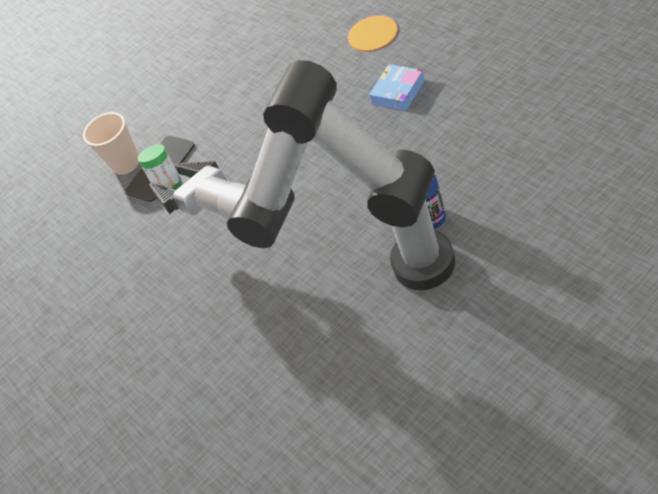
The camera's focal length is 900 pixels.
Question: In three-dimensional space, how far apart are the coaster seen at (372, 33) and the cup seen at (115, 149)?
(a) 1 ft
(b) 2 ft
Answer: (b)

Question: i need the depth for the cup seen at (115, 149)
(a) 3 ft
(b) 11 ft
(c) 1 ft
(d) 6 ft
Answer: (d)

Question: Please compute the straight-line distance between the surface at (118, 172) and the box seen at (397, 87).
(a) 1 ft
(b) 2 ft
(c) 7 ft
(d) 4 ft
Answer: (b)

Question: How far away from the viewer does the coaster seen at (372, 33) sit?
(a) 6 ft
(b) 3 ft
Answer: (a)

